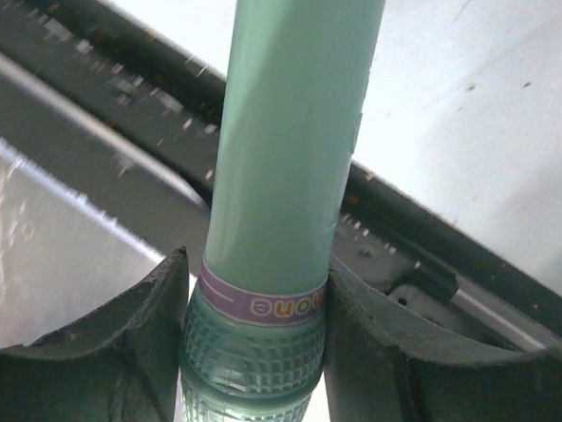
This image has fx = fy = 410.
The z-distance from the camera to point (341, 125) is 3.9 in.
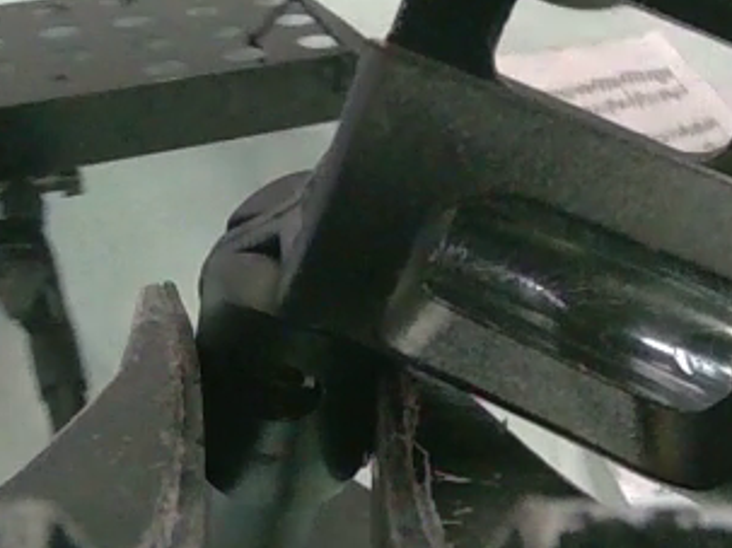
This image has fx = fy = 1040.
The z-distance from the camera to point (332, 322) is 3.9 in.
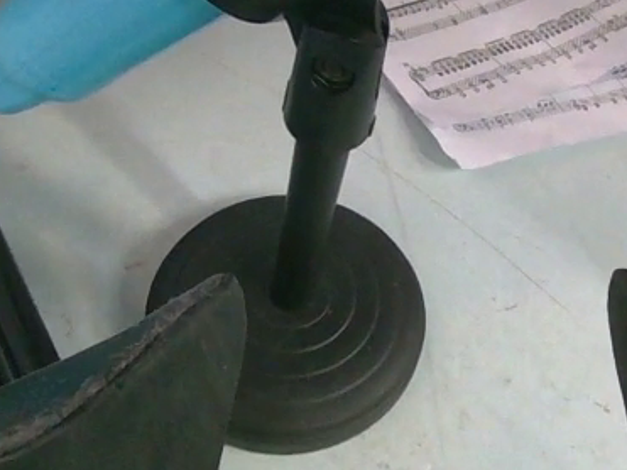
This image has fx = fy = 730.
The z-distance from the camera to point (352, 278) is 12.0 in.
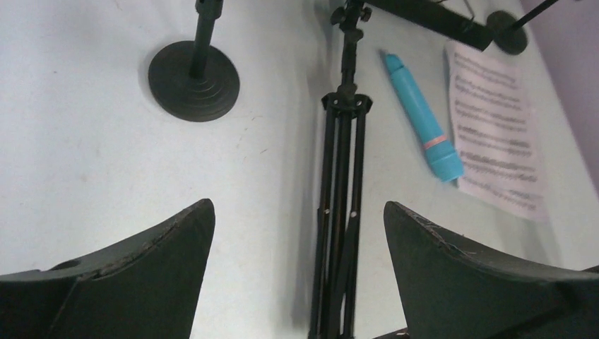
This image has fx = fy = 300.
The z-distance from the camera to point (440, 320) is 3.5 in.
